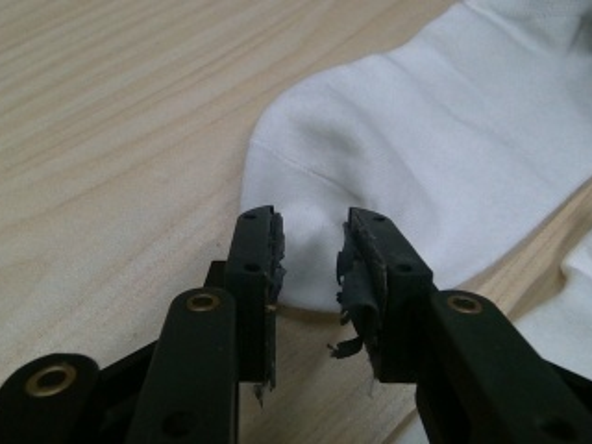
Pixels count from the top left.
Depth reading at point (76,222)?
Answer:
I'd estimate 11.4 cm.
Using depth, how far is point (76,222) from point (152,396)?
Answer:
Close to 8.3 cm.
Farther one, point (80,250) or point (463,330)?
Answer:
I'd go with point (80,250).
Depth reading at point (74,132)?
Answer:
Depth: 12.8 cm.
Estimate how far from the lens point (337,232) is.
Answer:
10.5 cm or so.
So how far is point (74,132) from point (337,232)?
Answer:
I'd say 9.2 cm.
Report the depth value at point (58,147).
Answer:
Maybe 12.5 cm.
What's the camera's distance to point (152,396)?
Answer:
Roughly 4.9 cm.
